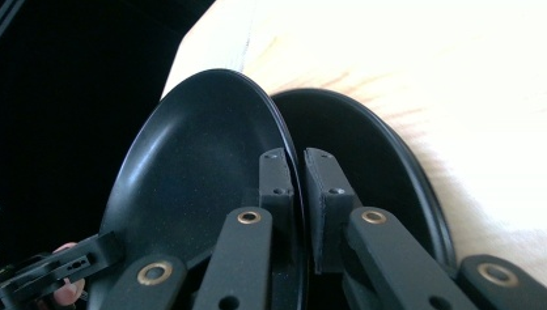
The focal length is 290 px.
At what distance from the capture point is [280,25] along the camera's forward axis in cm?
29.9

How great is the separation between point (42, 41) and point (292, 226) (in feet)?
2.24

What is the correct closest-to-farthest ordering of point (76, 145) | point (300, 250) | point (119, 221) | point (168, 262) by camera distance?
point (168, 262) < point (300, 250) < point (119, 221) < point (76, 145)

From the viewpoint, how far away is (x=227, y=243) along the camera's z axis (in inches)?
2.34

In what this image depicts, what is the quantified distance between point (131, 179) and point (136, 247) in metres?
0.06

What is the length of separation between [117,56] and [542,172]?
0.71m

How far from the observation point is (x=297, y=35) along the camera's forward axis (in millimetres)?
265

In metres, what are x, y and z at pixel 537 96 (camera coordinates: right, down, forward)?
(0.103, -0.023, 0.111)

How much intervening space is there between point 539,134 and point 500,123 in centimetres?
1.3

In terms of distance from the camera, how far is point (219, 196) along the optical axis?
0.560 ft

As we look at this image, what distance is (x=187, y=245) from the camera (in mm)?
181

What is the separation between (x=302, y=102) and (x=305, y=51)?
0.10 metres

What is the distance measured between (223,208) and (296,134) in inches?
2.42

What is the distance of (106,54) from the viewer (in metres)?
0.61

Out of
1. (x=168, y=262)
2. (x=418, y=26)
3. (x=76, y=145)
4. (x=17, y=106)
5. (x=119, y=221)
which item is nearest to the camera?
(x=168, y=262)

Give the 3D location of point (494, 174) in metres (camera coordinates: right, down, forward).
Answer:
(0.087, 0.008, 0.112)

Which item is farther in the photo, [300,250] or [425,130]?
[425,130]

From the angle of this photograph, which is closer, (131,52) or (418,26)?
(418,26)

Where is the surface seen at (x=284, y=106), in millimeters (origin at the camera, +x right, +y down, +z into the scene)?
(7, -31, 180)

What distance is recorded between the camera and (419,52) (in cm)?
15.9

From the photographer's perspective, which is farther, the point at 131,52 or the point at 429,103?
the point at 131,52

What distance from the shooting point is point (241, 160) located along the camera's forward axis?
0.16 metres

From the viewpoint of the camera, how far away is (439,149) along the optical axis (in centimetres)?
13.2
